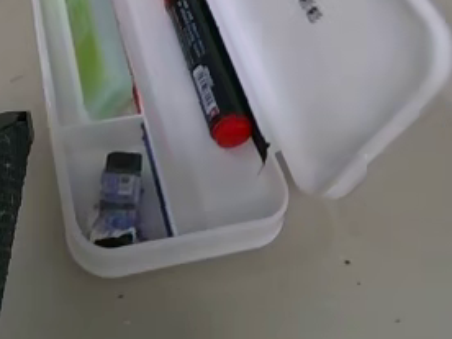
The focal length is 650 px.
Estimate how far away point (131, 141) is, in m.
0.267
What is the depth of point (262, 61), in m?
0.276
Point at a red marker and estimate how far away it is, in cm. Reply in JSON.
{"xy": [205, 51], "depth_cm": 29.4}
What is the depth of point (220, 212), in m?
0.253
